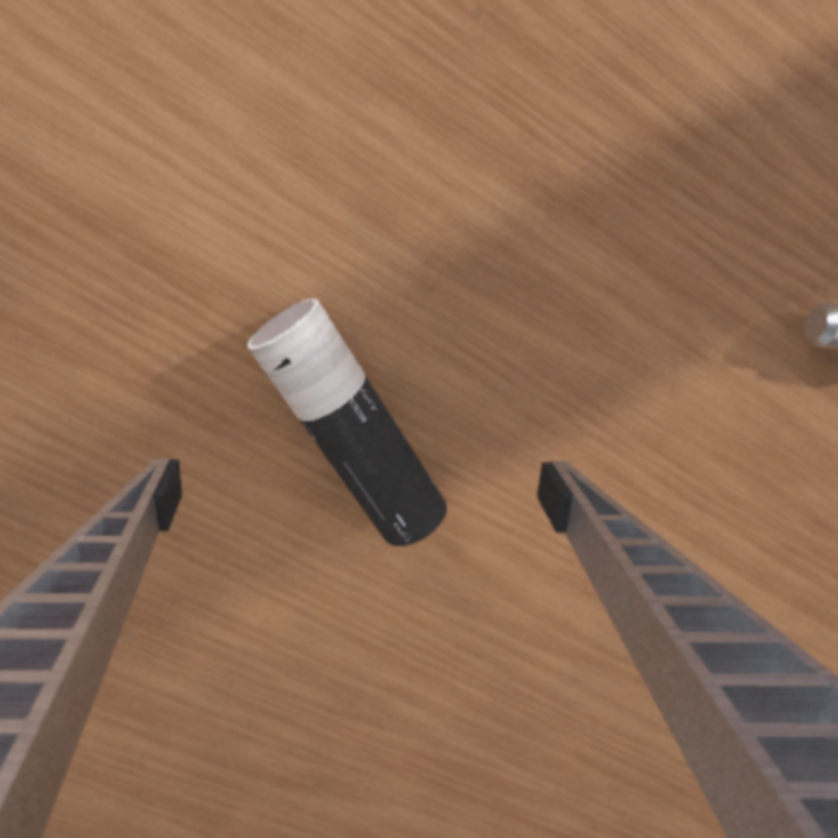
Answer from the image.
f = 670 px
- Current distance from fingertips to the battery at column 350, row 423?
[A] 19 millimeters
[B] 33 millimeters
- [A] 19 millimeters
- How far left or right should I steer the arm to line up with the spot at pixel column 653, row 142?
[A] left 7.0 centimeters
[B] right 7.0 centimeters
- [B] right 7.0 centimeters
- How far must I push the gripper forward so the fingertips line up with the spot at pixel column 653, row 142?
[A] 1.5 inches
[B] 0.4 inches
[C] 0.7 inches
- [A] 1.5 inches
